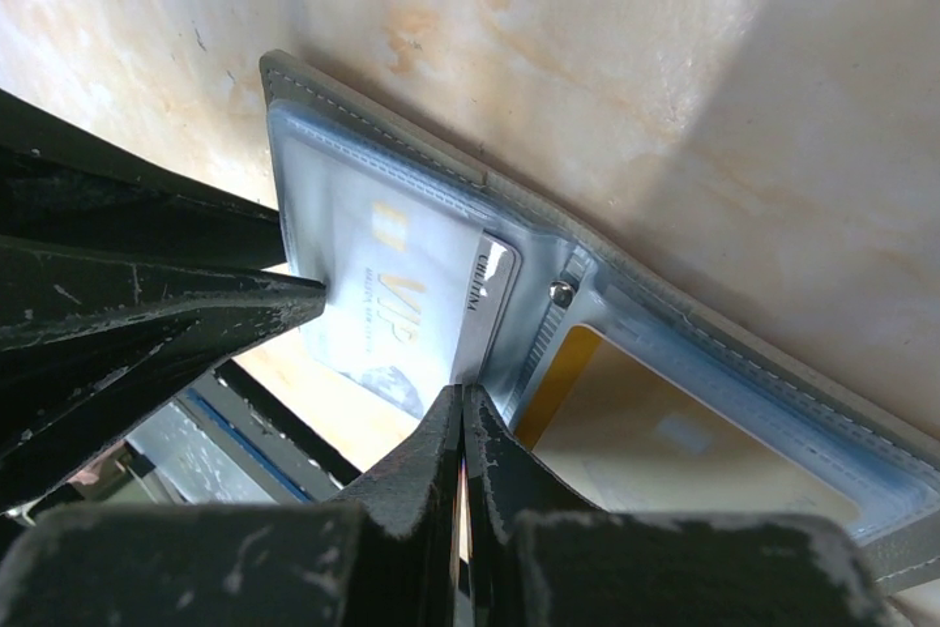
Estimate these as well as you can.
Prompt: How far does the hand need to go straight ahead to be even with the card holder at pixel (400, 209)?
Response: ~1.0 cm.

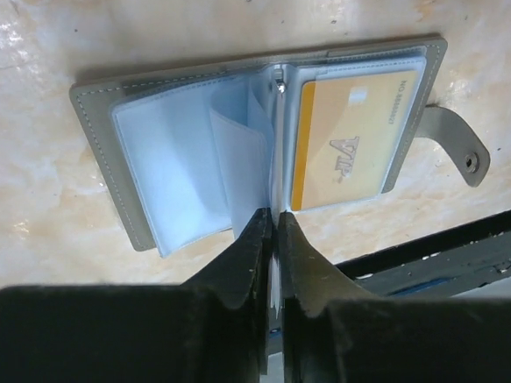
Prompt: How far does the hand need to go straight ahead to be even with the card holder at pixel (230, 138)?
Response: ~3.0 cm.

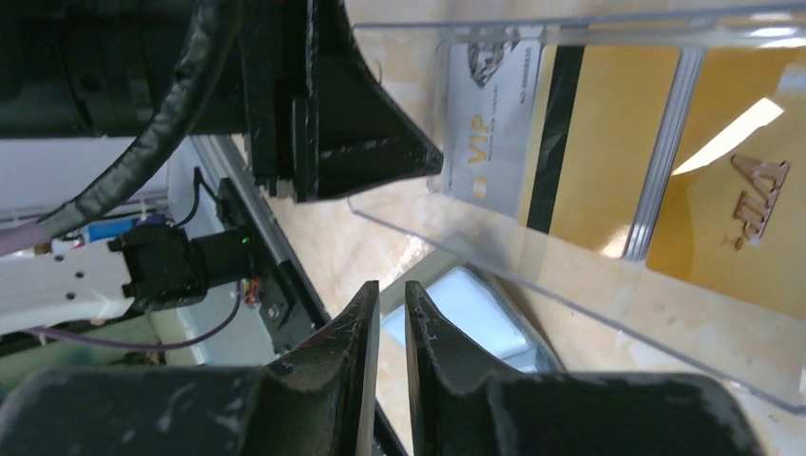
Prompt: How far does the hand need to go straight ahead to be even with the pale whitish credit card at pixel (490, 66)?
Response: ~12.5 cm.

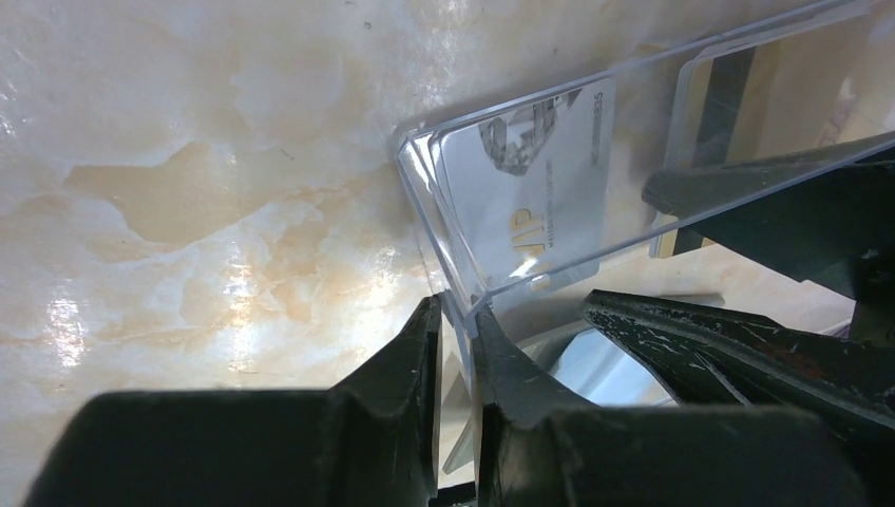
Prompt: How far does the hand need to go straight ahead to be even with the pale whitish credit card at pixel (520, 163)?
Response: ~3.4 cm.

